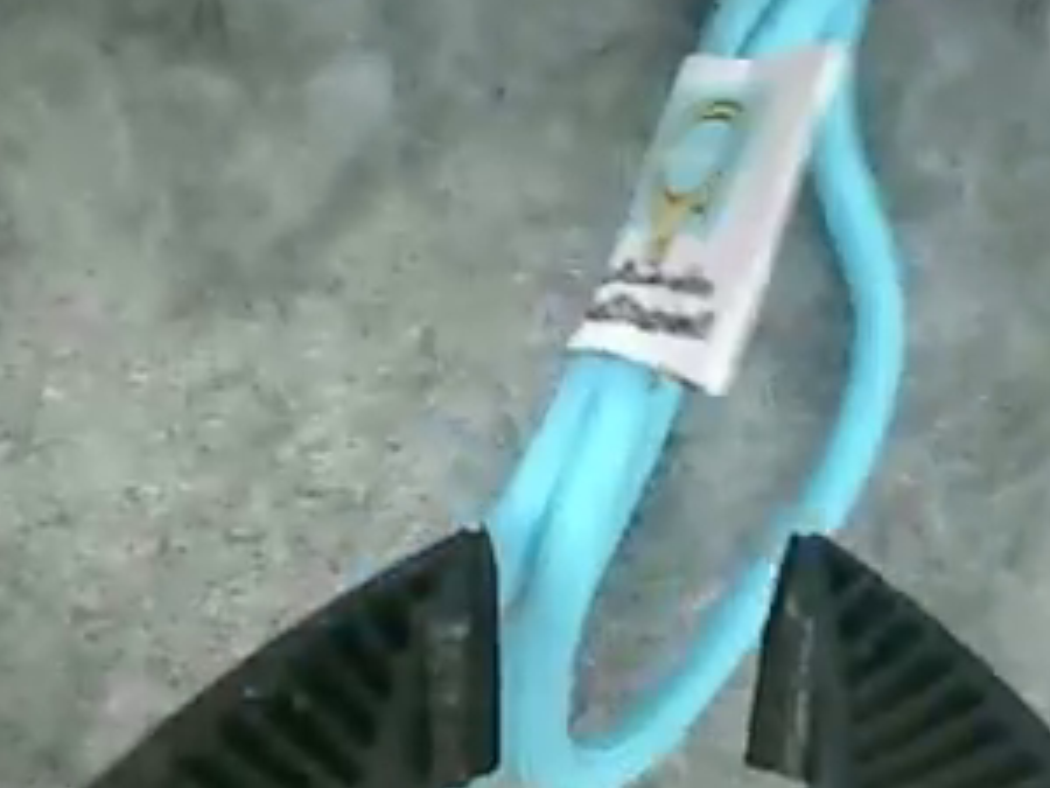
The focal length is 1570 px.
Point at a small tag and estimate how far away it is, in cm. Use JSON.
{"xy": [677, 302], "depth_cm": 14.5}
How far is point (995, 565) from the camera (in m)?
0.174
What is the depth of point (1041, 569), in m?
0.175
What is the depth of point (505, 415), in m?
0.165
